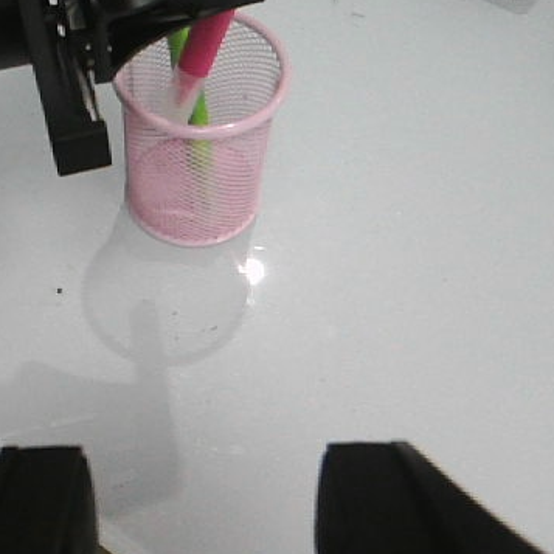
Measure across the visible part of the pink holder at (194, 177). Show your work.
True size: about 7.1 cm
Edges: (127, 139), (269, 125)
Apparent size = sqrt((269 - 127)^2 + (139 - 125)^2) = 143 px
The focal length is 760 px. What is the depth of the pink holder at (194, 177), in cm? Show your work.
Depth = focal length * true size / apparent size = 760 * 7.1 / 143 = 37.7 cm
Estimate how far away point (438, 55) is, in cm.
53.2
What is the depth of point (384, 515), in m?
0.093
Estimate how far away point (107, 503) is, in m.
0.365
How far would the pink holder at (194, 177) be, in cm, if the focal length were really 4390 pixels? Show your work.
Depth = focal length * true size / apparent size = 4390 * 7.1 / 143 = 218.0 cm
